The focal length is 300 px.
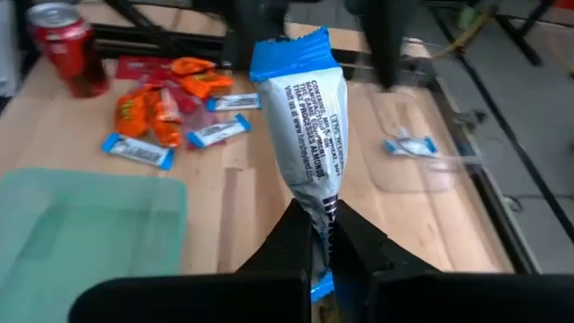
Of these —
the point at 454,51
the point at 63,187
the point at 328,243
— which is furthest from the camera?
the point at 454,51

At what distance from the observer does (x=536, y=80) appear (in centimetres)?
240.7

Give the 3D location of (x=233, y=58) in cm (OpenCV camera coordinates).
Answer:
(-9.7, -18.8, 55.0)

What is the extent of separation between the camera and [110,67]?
1.714ft

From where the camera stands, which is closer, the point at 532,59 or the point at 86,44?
the point at 86,44

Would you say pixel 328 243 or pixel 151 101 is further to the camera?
pixel 151 101

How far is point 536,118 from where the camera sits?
2.100 meters

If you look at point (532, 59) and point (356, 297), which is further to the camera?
point (532, 59)

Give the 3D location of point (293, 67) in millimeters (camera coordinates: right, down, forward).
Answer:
(2, -27, 87)

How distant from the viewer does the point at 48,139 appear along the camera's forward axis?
1.394ft

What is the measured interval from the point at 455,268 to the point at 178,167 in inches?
16.11

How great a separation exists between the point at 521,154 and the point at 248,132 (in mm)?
2065

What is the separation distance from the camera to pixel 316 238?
74mm

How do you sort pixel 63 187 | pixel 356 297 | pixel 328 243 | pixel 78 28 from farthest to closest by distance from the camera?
pixel 78 28 > pixel 63 187 > pixel 328 243 > pixel 356 297

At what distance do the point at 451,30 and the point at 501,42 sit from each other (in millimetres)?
531

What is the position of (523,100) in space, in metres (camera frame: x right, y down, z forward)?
(1.792, -0.458, 2.211)

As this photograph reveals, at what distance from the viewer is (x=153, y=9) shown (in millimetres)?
639

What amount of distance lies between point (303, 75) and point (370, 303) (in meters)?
0.059

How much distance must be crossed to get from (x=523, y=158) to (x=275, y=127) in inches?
90.59

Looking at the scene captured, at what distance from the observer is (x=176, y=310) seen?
0.036m

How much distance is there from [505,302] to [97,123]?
0.523 metres

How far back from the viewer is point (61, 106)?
1.510ft

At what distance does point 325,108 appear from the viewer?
0.084m
